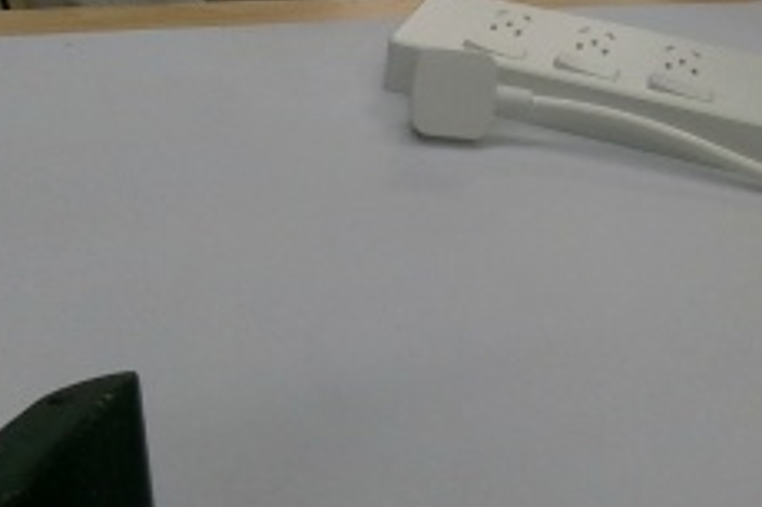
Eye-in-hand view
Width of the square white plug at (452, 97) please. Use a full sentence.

The square white plug at (452, 97) is roughly 3.8 centimetres across.

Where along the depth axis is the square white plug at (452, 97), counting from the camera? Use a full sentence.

The range from the camera to the square white plug at (452, 97) is 31.2 centimetres.

